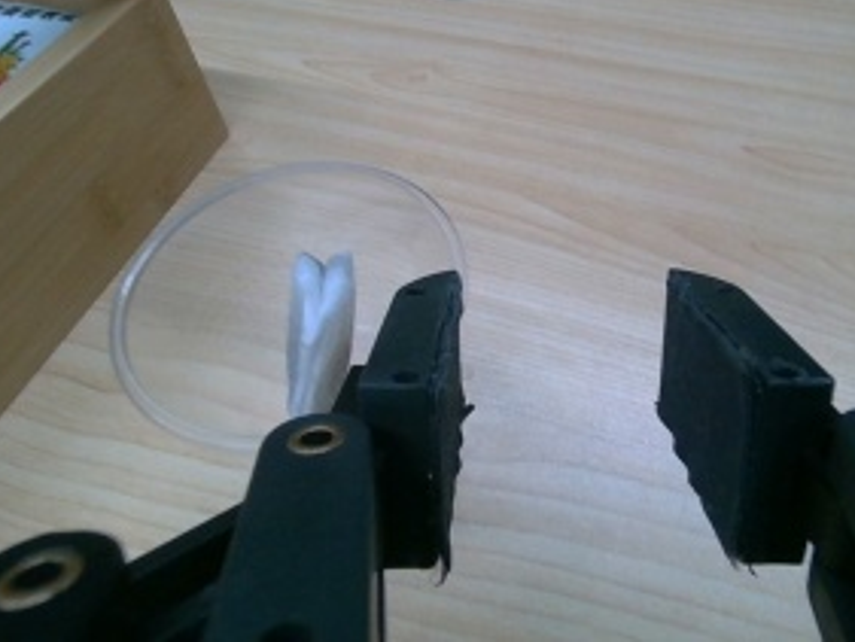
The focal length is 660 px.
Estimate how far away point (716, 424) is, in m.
0.083
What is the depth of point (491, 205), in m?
0.272
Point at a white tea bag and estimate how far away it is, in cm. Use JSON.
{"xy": [317, 311], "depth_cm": 14.1}
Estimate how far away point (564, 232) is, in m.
0.263
